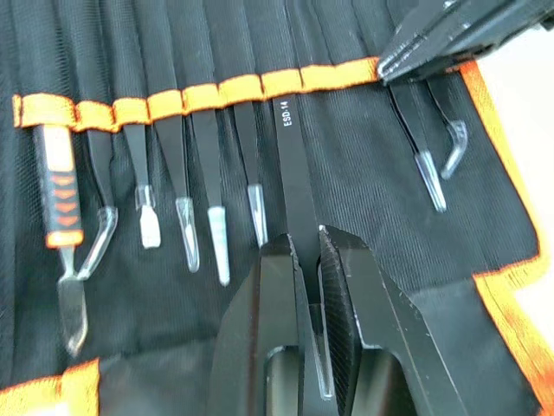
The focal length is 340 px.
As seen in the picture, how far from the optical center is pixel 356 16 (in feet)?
0.501

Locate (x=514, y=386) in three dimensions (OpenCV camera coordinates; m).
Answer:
(0.083, 0.063, 0.118)

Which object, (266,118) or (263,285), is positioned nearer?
(263,285)

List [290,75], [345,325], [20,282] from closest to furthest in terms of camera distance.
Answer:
1. [345,325]
2. [20,282]
3. [290,75]

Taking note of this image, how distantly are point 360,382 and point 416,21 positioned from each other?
133 millimetres

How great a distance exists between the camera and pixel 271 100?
5.49 inches

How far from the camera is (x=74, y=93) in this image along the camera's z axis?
0.397 ft

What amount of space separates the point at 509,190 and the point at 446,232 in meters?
0.035

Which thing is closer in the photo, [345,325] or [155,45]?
[345,325]

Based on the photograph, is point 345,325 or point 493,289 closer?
point 345,325

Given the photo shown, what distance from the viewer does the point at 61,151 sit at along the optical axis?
0.113m

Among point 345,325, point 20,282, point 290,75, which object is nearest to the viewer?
point 345,325

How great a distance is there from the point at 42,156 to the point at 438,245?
0.466 ft

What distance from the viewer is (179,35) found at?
0.146m

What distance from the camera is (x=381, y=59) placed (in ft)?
0.458

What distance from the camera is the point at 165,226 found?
0.404 ft

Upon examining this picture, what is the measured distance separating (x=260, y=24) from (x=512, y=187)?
12.7cm

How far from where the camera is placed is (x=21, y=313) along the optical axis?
0.105 metres

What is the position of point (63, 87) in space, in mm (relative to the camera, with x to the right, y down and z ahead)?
(-75, -41, 118)

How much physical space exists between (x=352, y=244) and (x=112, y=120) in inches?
3.98

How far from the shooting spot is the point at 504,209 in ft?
0.449

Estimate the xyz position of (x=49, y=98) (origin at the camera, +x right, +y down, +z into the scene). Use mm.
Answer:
(-77, -36, 114)

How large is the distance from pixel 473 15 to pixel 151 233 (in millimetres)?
140
